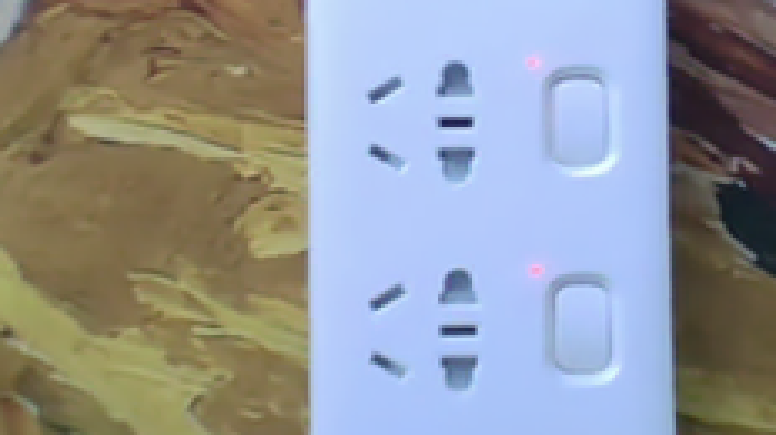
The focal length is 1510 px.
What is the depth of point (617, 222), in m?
0.305
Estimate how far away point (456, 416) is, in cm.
30.3
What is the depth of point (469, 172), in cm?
30.5
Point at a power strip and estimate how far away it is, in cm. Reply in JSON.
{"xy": [493, 289], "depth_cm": 30.4}
